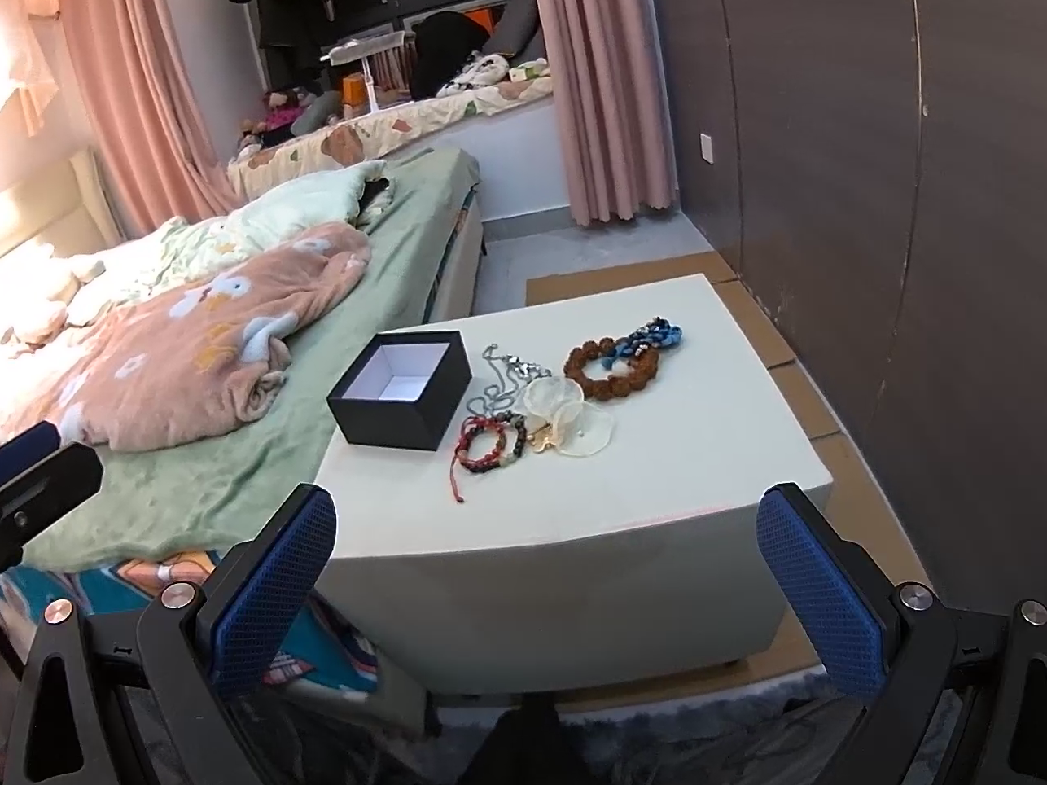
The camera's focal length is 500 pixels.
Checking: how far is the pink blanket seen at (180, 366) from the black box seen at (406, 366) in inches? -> 12.6 in or so.
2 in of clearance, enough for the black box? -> no
